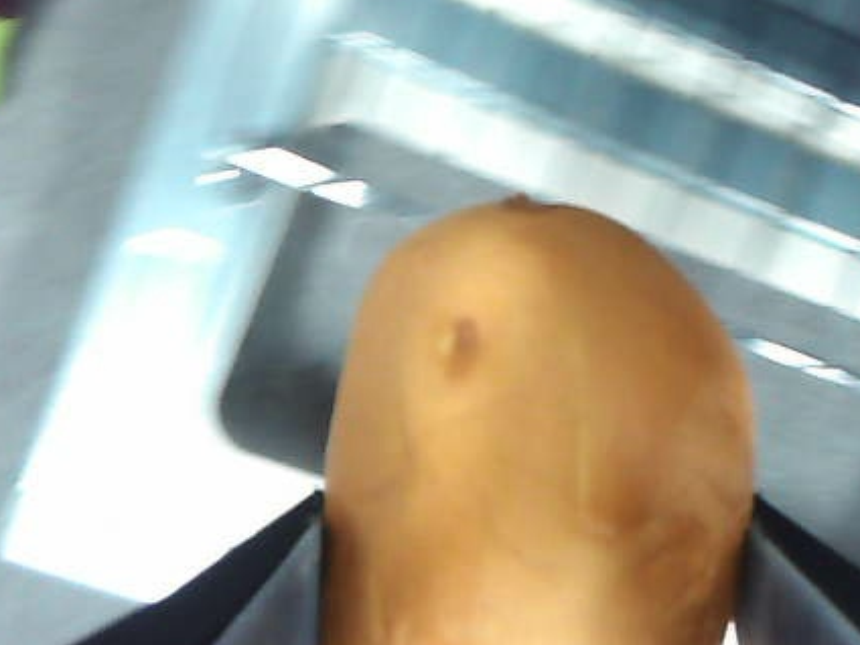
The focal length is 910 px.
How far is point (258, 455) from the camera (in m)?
0.275
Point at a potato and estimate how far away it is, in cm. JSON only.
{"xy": [540, 449], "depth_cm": 10.1}
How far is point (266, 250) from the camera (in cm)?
26.6
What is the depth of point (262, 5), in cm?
25.5
